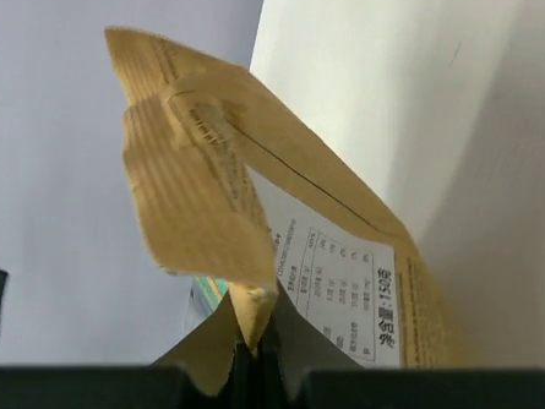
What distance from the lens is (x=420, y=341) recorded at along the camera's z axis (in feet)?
0.531

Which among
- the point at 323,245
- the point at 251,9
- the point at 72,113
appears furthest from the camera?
the point at 251,9

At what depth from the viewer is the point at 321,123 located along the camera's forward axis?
17.55 inches

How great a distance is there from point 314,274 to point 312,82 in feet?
1.105

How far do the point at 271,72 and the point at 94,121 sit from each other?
0.229m

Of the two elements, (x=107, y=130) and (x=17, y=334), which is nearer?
(x=107, y=130)

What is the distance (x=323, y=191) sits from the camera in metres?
0.178

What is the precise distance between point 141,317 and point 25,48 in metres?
0.412

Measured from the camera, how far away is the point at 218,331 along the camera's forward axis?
0.096 meters

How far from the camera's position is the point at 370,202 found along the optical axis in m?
0.189

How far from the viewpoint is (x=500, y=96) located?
10.86 inches

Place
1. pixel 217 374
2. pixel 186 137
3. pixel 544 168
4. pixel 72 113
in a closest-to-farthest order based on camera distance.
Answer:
pixel 217 374 < pixel 186 137 < pixel 544 168 < pixel 72 113

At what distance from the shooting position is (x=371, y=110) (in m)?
0.381

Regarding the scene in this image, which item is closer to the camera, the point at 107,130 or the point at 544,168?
the point at 544,168

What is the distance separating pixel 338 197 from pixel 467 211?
14.4 centimetres

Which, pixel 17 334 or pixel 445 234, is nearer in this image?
pixel 445 234

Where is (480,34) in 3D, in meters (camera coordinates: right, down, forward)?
(0.125, -0.101, 0.292)

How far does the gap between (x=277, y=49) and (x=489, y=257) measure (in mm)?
354

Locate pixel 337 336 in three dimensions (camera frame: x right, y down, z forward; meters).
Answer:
(0.020, 0.041, 0.149)

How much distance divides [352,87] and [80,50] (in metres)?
0.338

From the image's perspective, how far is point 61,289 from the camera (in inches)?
26.12

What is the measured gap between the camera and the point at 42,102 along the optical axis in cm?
56.2

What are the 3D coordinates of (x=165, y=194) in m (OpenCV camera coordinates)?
(-0.026, -0.003, 0.118)
